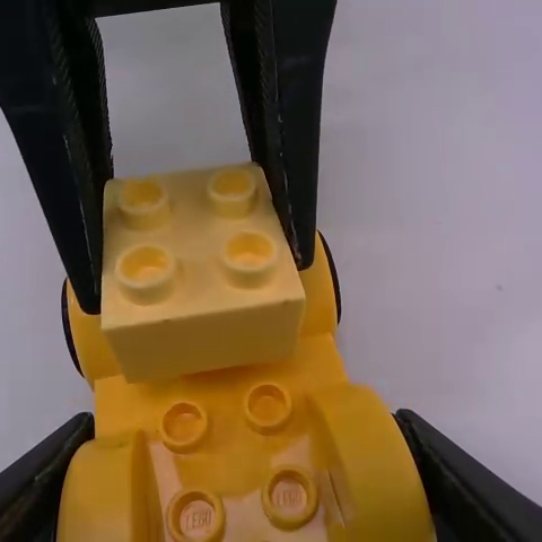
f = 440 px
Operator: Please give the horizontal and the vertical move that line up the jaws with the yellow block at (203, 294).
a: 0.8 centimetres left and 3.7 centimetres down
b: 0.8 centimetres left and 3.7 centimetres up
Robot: b
